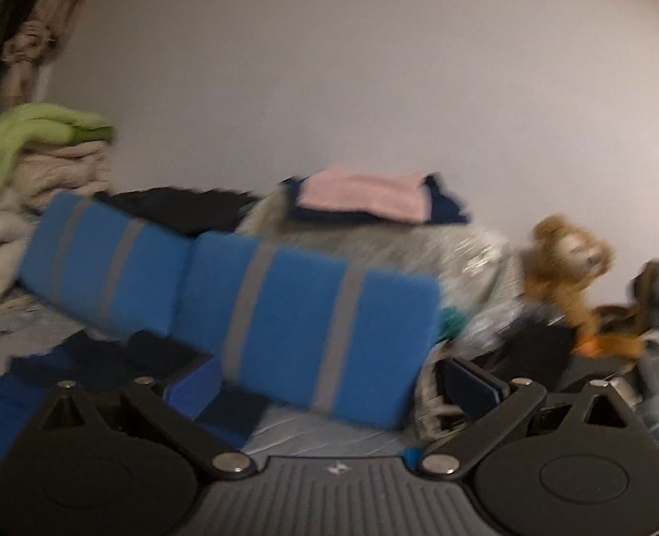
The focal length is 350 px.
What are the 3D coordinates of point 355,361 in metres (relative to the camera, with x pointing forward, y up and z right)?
(0.702, -0.185, 0.052)

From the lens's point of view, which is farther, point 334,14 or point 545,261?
point 334,14

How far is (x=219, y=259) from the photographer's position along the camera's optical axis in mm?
783

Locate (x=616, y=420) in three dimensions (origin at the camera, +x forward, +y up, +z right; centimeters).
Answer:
(5.9, -3.6, 6.8)

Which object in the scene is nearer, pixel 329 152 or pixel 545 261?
pixel 545 261

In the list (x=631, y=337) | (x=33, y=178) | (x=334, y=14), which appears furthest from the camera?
(x=334, y=14)

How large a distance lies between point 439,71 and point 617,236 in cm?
73.4

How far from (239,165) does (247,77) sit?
0.30 metres

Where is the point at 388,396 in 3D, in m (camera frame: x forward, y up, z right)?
(0.689, -0.257, 0.119)

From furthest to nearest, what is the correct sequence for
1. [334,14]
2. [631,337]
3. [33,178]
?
[334,14], [33,178], [631,337]

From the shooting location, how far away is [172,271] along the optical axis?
81.1 cm

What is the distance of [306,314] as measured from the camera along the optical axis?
0.73 metres

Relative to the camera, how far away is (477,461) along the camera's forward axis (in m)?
0.06

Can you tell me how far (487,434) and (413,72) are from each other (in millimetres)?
1075

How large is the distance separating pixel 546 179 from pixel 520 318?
47.7 centimetres

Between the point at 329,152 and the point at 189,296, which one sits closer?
the point at 189,296

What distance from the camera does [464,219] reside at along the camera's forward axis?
0.81 m

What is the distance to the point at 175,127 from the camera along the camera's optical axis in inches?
43.28

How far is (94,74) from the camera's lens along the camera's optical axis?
1149mm

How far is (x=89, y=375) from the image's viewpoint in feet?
1.88

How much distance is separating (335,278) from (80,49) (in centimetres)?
163.7

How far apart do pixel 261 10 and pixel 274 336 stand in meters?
1.05

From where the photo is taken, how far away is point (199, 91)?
1.06m
